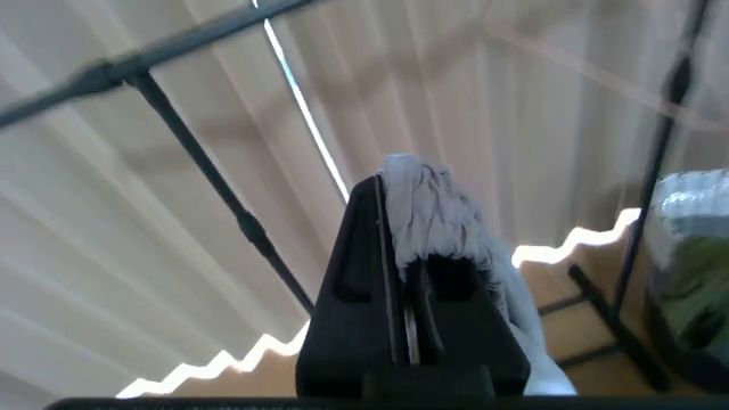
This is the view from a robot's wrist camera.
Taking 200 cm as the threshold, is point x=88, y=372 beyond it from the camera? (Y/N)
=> N.
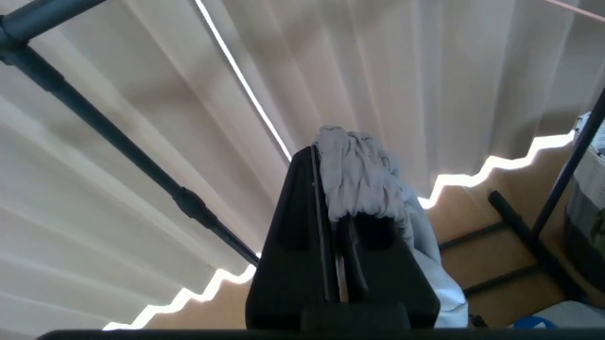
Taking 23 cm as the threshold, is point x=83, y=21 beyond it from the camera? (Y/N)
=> Y.
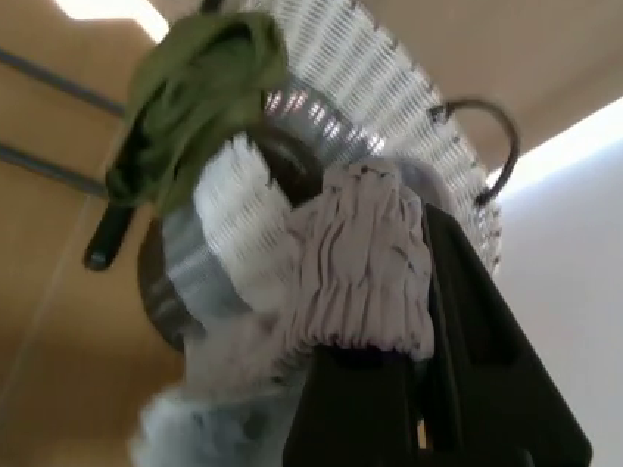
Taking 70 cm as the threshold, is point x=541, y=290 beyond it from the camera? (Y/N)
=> Y.
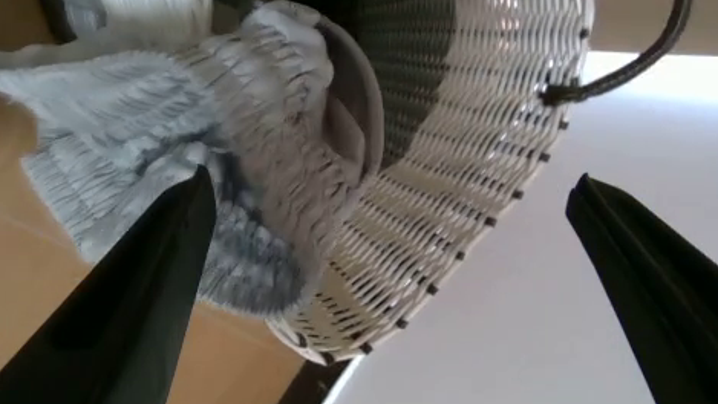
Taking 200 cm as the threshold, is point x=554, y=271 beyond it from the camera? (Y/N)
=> N.
